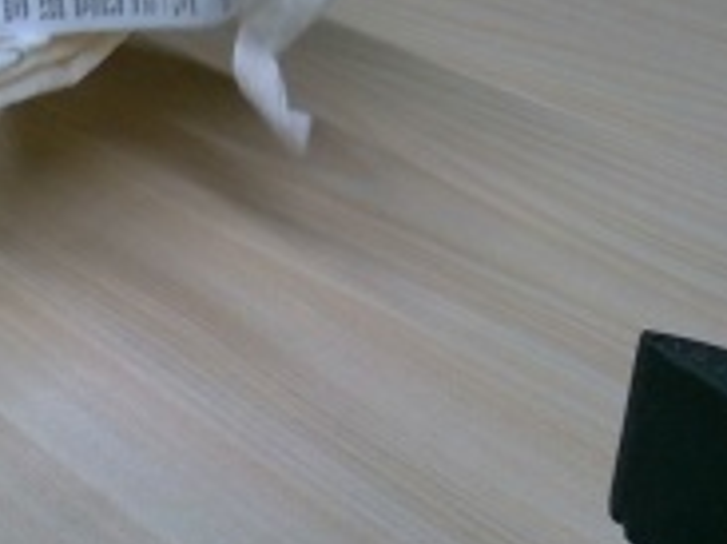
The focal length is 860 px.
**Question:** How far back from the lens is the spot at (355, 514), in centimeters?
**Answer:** 17.7 cm

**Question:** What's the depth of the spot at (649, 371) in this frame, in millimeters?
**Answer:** 100 mm

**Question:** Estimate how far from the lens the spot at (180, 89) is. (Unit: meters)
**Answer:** 0.282 m

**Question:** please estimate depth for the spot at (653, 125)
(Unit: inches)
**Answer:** 12.4 in

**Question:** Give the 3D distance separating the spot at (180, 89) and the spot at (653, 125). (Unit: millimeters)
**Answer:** 160 mm

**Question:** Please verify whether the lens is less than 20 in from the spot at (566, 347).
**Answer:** yes

